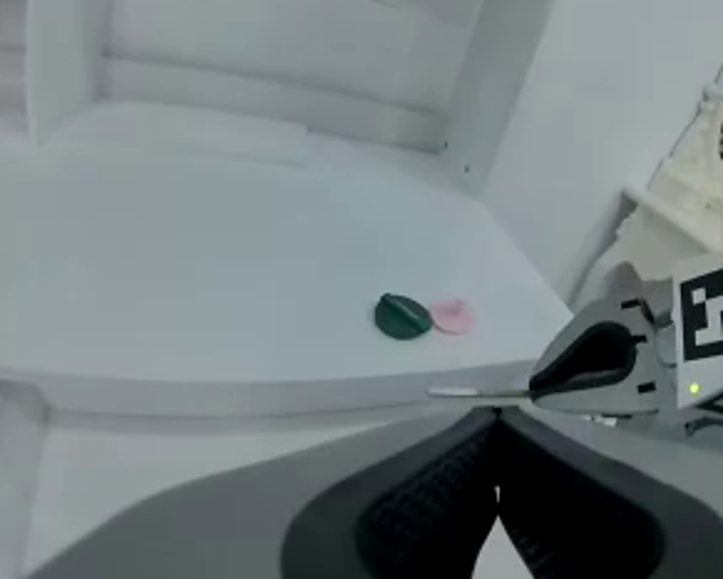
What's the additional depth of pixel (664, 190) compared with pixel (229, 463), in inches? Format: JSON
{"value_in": 22.8}
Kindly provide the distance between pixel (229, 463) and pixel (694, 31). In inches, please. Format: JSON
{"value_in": 55.6}
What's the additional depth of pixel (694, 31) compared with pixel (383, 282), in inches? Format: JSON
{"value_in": 8.6}
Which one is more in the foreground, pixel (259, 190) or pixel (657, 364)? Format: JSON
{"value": "pixel (657, 364)"}
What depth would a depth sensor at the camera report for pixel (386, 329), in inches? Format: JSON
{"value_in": 13.7}
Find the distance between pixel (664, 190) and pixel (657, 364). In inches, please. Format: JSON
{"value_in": 45.6}
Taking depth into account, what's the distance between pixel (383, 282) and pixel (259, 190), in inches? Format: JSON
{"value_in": 8.8}
